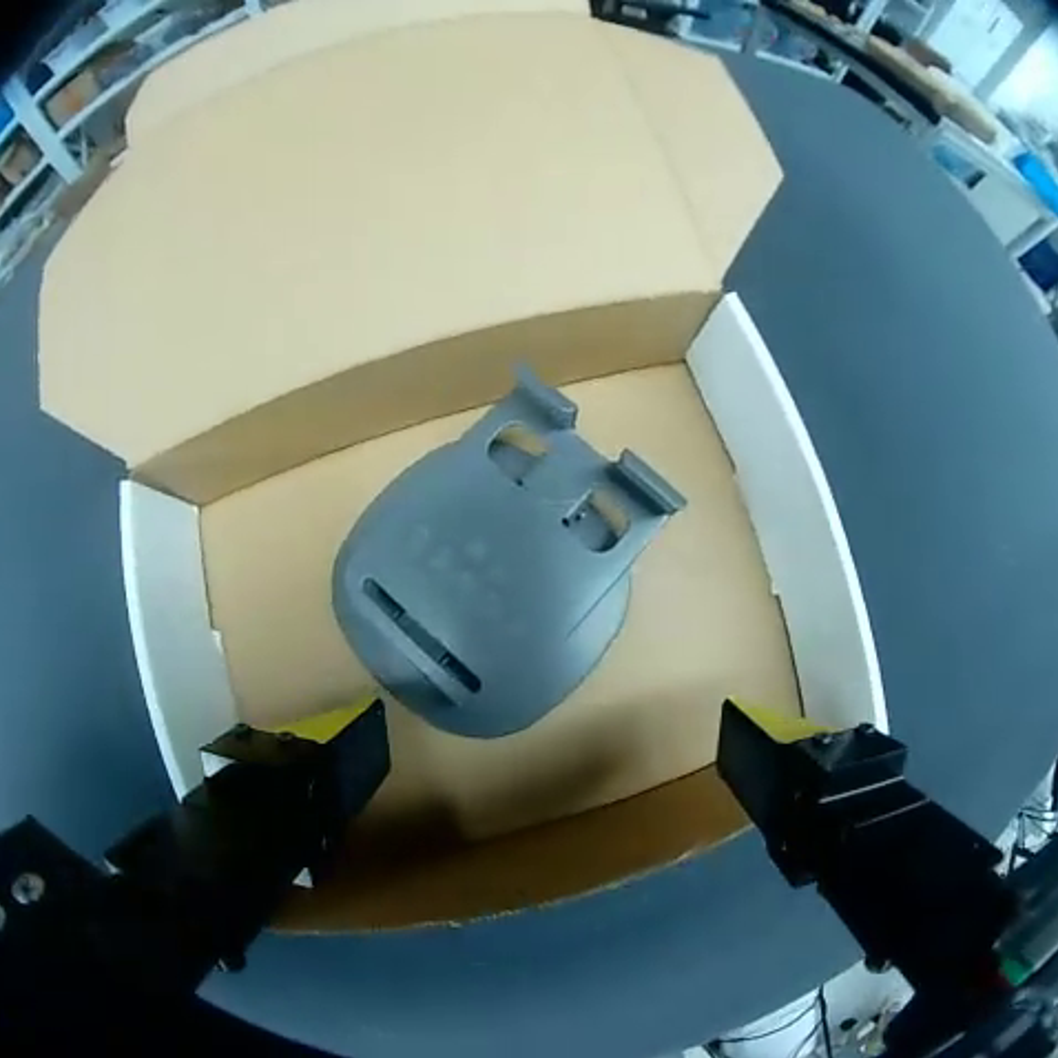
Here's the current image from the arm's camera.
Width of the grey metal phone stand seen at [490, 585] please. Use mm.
88 mm
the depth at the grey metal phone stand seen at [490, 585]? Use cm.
14.4 cm
